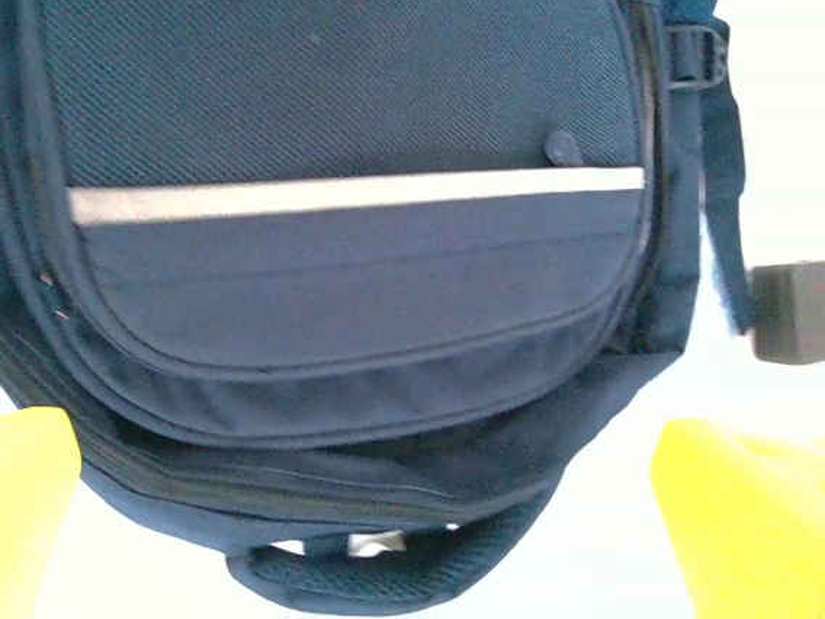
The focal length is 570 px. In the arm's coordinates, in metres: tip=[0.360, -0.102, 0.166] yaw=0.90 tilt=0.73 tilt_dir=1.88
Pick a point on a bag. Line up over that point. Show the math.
Bag: pixel (333, 112)
Where the gripper would land: (237, 383)
Error right in the image ≈ 0.030 m
Error up in the image ≈ 0.090 m
Image right, in the arm's axes = (cos(yaw), sin(yaw)) = (cos(0.90), sin(0.90)) = (0.622, 0.783)
Image up, in the arm's axes = (-sin(yaw), cos(yaw)) = (-0.783, 0.622)
Move = error right * image right + error up * image up = 0.030 * (0.622, 0.783) + 0.090 * (-0.783, 0.622) = (-0.052, 0.079) m
Target = tip + move = (0.360, -0.102) + (-0.052, 0.079) = (0.308, -0.023) m
Distance to move = sqrt((-0.052)^2 + 0.079^2) = 0.095 m
Lined up already (within 0.02 m)? 0.095 >= 0.02, so no
